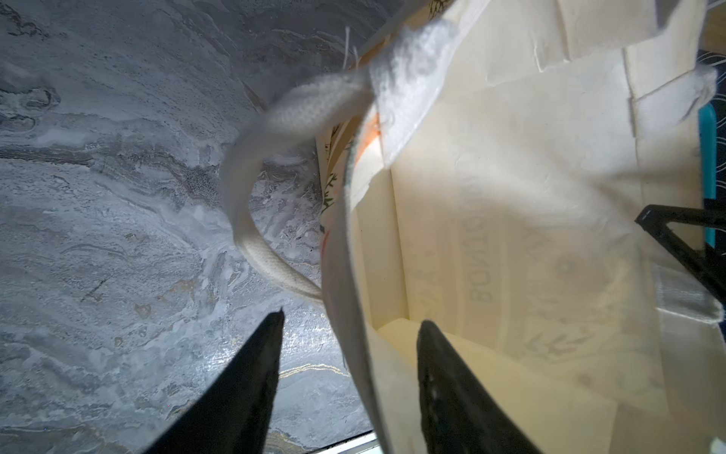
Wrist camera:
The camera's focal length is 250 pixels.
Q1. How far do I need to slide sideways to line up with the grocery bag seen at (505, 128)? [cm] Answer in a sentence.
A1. The left/right displacement of the grocery bag relative to the tool tip is 14.3 cm to the right.

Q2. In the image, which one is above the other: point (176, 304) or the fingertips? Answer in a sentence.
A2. Point (176, 304) appears above the fingertips in the image.

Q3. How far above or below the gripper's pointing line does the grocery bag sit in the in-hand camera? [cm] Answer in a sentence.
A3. In the gripper's frame, the grocery bag sits relative to its pointing line, up or down, at 4.9 cm up.

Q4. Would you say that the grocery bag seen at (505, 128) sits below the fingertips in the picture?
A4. No.

